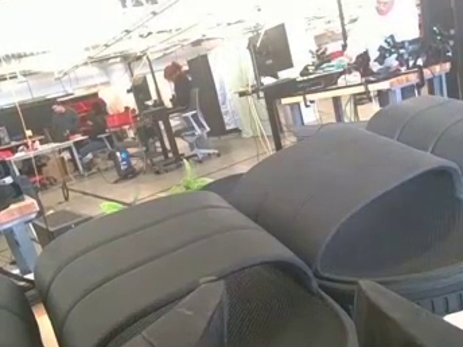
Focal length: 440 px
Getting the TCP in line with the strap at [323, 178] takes 2.5 centimeters right and 1.0 centimeters up.
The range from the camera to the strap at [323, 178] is 20.4 centimeters.
